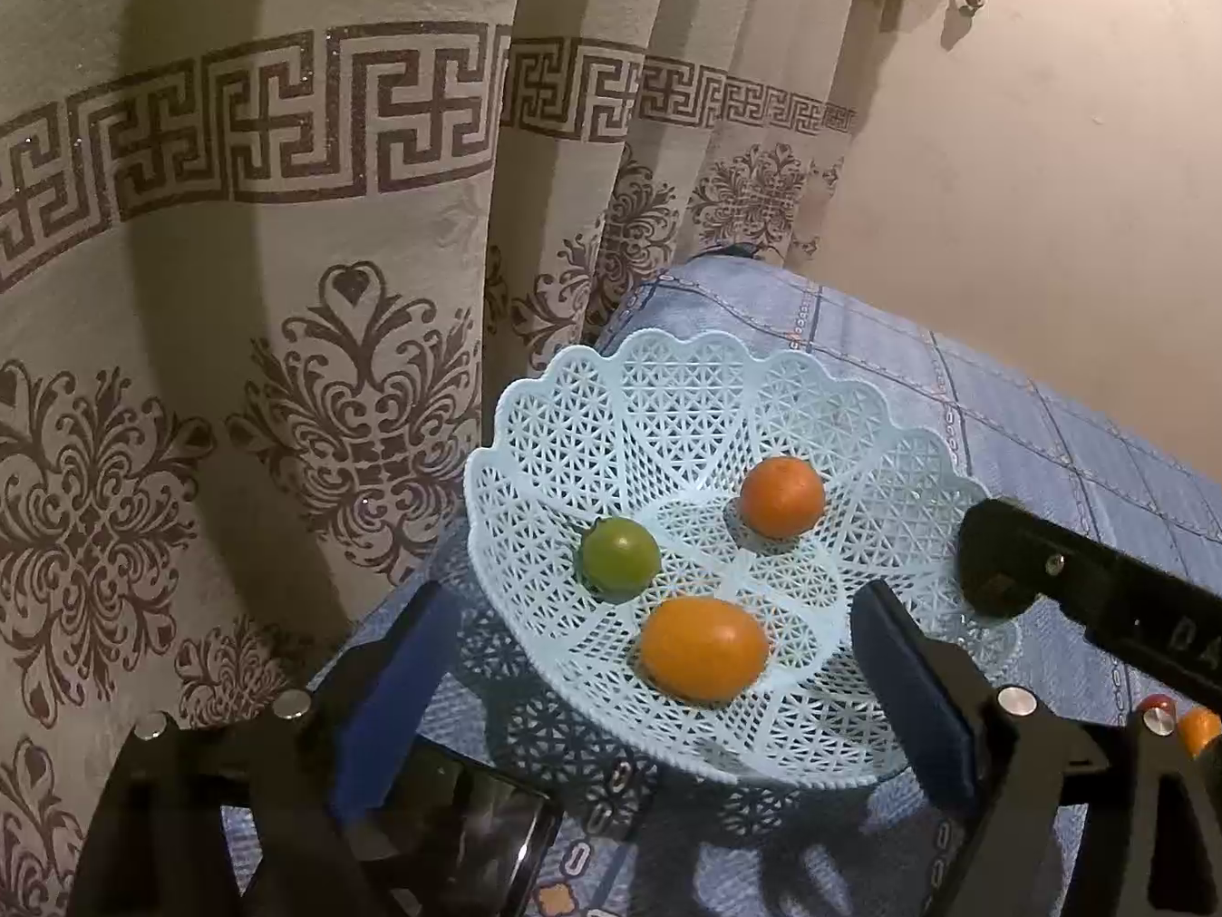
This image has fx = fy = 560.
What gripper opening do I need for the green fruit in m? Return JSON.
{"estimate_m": 0.030}
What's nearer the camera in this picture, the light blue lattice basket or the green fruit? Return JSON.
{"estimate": "green fruit"}
